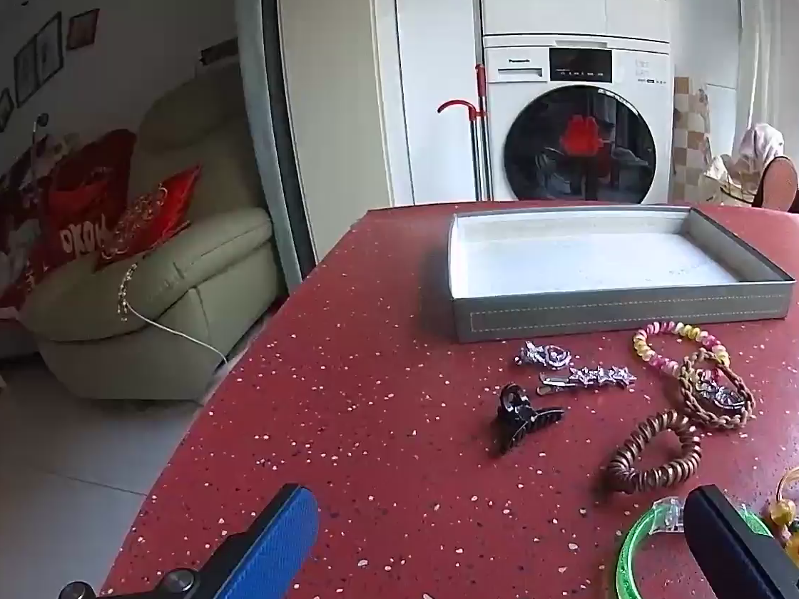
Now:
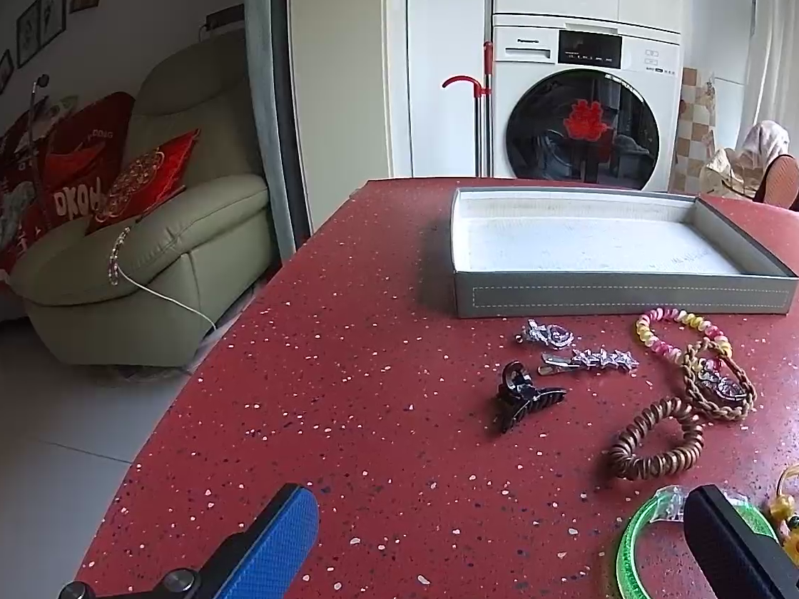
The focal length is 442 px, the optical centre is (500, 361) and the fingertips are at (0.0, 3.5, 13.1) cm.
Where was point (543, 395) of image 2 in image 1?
[541, 415]
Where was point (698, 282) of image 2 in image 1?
[693, 293]
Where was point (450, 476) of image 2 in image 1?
[452, 498]
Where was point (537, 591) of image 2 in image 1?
out of view
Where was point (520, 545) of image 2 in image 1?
[521, 562]
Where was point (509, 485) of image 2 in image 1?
[509, 504]
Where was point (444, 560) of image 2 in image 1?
[448, 578]
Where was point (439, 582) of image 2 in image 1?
out of view
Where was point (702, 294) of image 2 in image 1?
[698, 305]
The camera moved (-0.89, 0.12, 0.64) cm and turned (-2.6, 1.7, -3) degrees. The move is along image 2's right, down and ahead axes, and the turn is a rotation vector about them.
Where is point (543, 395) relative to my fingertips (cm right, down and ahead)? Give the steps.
Match in image 1: (541, 415)
Lens distortion: small
Corrected for the turn = (541, 415) rotated by (2.6, -1.7, 3) degrees = (525, 396)
Shift in x = 525 - 543 = -18 px
Pixels from centre = 525 - 500 = 25 px
Depth = (focal length × move right - pixels from centre × move ahead) / shift = (442 × (-0.89) - 25 × 0.64) / (-18) = (-393.38 - 16) / (-18) = -409.38 / (-18) = 22.7 cm
Right of the camera = (x - centre x) × depth / focal length = (543 - 500) × 22.7 / 442 = 2.2 cm
Down from the camera = (y - centre y) × depth / focal length = (395 - 361) × 22.7 / 442 = 1.7 cm
From the fingertips = (right, down, depth) - fingertips = (2.2, 1.7, 22.7) - (0.0, 3.5, 13.1) = (2.2, -1.8, 9.6) cm
Between the fingers? no
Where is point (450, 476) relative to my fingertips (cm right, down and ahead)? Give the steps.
Match in image 1: (452, 498)
Lens distortion: small
Corrected for the turn = (452, 498) rotated by (2.6, -1.7, 3) degrees = (433, 474)
Shift in x = 433 - 450 = -17 px
Pixels from centre = 433 - 500 = -67 px
Depth = (focal length × move right - pixels from centre × move ahead) / shift = (442 × (-0.89) - (-67) × 0.64) / (-17) = (-393.38 - (-42.88)) / (-17) = -350.5 / (-17) = 20.6 cm
Right of the camera ≈ -2.4 cm
Down from the camera ≈ 5.6 cm
From the fingertips = (right, down, depth) - fingertips = (-2.4, 5.6, 20.6) - (0.0, 3.5, 13.1) = (-2.4, 2.1, 7.5) cm
Between the fingers? no
